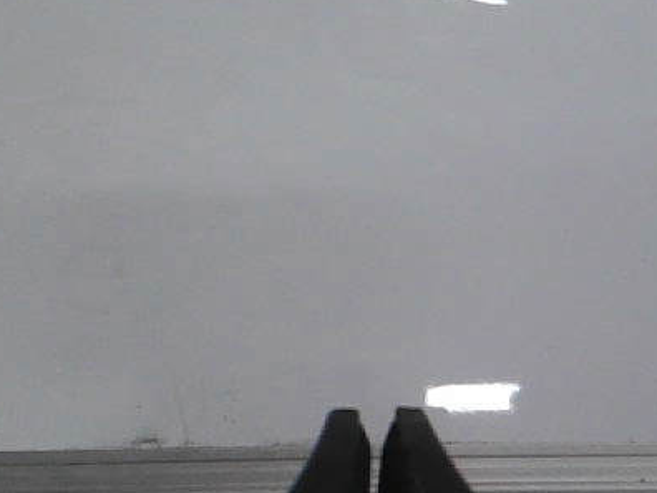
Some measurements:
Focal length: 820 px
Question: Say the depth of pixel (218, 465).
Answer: roughly 6.9 inches

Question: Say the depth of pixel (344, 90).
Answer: roughly 7.0 inches

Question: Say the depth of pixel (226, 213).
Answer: roughly 7.0 inches

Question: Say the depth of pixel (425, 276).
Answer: roughly 6.9 inches

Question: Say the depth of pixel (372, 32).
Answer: roughly 7.0 inches

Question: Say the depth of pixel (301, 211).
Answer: roughly 7.0 inches

